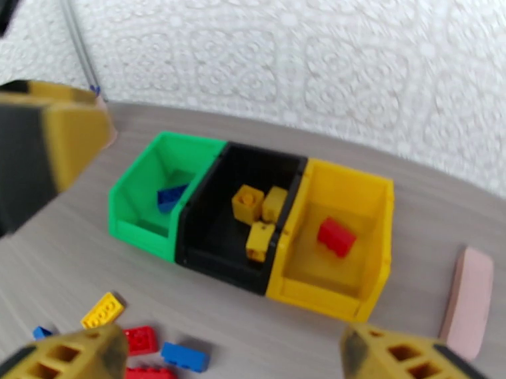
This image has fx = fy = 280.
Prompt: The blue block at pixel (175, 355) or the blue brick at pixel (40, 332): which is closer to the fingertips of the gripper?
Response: blue block

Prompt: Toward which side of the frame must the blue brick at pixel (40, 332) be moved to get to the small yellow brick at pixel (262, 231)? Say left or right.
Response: right

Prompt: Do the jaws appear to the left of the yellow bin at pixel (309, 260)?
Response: yes

